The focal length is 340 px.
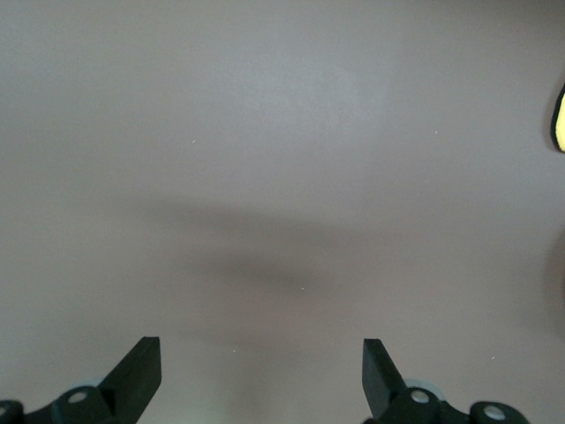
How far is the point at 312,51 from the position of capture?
0.496 meters

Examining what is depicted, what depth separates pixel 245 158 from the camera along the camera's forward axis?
525mm

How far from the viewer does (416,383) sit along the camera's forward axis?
1.995 feet

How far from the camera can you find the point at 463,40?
495 millimetres

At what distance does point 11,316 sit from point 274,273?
452 millimetres

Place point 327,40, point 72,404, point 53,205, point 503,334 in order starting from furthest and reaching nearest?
1. point 503,334
2. point 53,205
3. point 327,40
4. point 72,404

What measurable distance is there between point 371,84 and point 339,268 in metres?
0.291

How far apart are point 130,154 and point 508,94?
0.583 metres

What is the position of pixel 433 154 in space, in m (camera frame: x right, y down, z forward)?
(0.229, -0.096, 0.528)

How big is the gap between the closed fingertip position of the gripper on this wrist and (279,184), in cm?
38.6

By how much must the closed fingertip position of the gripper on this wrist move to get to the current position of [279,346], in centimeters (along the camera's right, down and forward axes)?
(0.0, 16.4, 42.6)

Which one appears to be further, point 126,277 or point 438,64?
point 126,277

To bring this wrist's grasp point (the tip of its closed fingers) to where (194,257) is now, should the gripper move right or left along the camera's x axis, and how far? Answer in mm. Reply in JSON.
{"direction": "left", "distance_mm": 137}

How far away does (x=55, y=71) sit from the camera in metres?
0.498

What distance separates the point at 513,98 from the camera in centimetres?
51.3

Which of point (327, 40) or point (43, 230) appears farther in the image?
point (43, 230)

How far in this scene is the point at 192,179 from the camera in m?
0.531

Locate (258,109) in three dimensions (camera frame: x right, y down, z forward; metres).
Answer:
(-0.040, -0.160, 0.511)

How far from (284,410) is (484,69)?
653 millimetres

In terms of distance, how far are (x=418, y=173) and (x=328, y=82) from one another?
0.196 metres

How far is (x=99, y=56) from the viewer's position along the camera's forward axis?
1.620 ft

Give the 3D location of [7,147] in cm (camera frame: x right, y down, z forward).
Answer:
(-42.5, -10.4, 51.9)

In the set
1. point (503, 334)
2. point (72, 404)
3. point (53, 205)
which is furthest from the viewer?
point (503, 334)

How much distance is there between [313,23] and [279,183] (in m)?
0.236

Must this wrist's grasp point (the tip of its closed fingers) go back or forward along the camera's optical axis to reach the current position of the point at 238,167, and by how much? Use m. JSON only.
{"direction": "forward", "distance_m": 0.363}

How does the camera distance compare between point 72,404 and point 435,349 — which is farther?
point 435,349

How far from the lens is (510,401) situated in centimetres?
62.0
